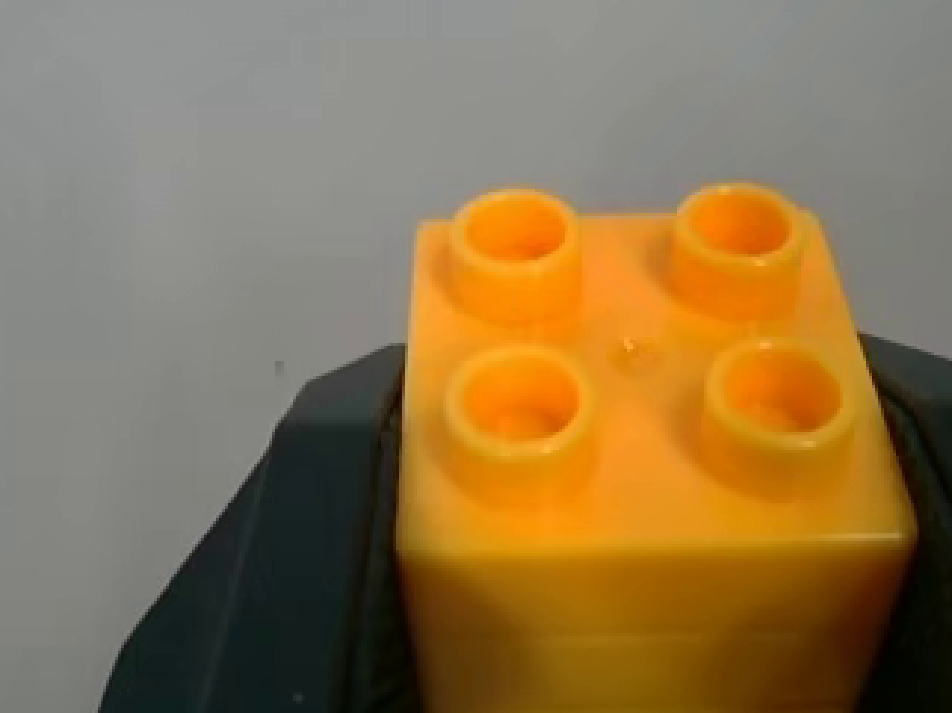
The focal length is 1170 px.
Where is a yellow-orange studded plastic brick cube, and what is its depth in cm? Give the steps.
Pixel: (660, 513)
Edge pixels: (400, 509), (905, 502)
Span in pixels = √((905 − 400)² + (509 − 502)²) = 505 px
Physical span ≈ 3.1 cm
Depth = focal length × physical span ÷ span in pixels = 1170 × 3.1 ÷ 505 = 7.2 cm
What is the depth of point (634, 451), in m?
0.074
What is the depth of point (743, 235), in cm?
8.8
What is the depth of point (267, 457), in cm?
7.5
